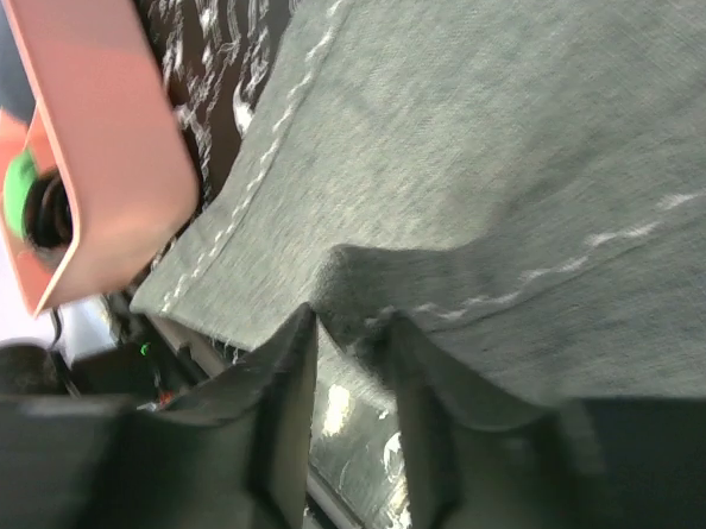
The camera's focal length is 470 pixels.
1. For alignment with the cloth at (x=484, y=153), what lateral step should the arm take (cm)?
4.9 centimeters right
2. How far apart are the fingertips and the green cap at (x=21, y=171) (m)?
0.338 meters
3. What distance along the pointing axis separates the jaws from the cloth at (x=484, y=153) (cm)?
5.7 centimeters
